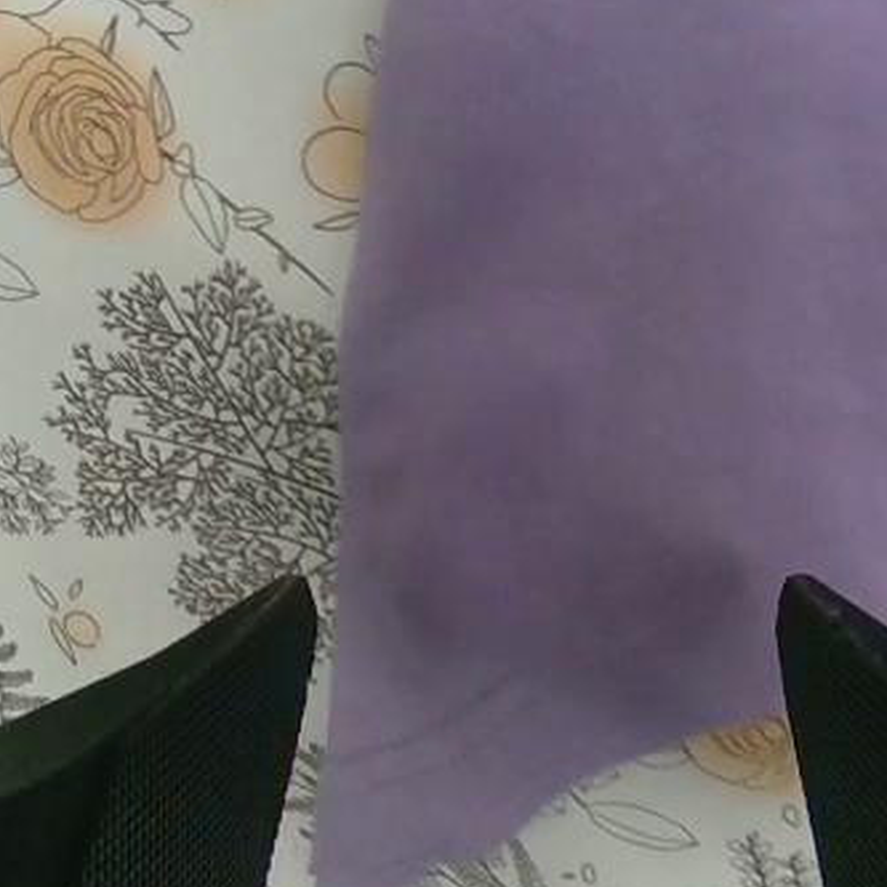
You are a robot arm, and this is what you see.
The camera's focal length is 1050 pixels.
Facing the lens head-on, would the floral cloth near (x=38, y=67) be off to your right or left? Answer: right
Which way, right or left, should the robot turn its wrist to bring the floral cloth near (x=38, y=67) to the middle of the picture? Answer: left
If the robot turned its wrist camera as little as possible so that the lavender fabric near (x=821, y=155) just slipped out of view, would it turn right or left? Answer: left
